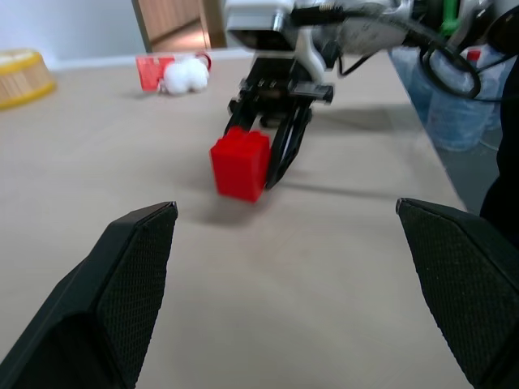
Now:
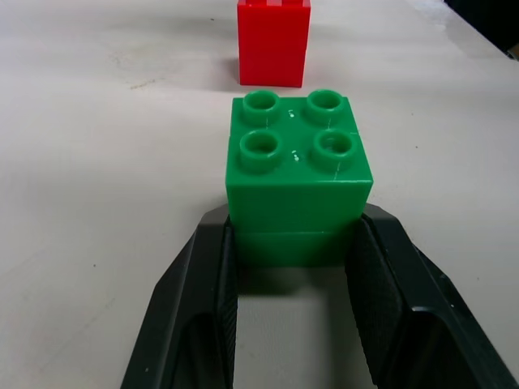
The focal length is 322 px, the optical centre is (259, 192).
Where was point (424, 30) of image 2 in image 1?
[403, 171]
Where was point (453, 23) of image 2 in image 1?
[431, 164]
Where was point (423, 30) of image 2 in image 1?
[402, 171]
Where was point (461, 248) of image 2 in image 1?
[333, 355]
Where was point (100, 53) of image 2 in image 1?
[166, 187]
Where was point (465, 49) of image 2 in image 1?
[429, 191]
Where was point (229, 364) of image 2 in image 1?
on the gripper
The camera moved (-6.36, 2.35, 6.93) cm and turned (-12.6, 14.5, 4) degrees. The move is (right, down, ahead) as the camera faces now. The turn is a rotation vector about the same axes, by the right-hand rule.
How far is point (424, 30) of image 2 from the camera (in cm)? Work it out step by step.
Same point in image 1: (403, 171)
Lens distortion: small
Corrected for the turn = (403, 171) rotated by (12.6, -14.5, -4) degrees = (313, 95)
Shift in x = 313 − 424 = -111 px
Pixels from centre = 313 − 259 = 54 px
Depth = (focal length × move right − pixels from centre × move ahead) ÷ shift = (322 × (-6.36) − 54 × 6.93) ÷ (-111) = (-2047.92 − 374.22) ÷ (-111) = -2422.14 ÷ (-111) = 21.8 cm
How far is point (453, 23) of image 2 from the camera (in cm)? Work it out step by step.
Same point in image 1: (431, 164)
Lens distortion: small
Corrected for the turn = (431, 164) rotated by (12.6, -14.5, -4) degrees = (337, 87)
Shift in x = 337 − 453 = -116 px
Pixels from centre = 337 − 259 = 78 px
Depth = (focal length × move right − pixels from centre × move ahead) ÷ shift = (322 × (-6.36) − 78 × 6.93) ÷ (-116) = (-2047.92 − 540.54) ÷ (-116) = -2588.46 ÷ (-116) = 22.3 cm
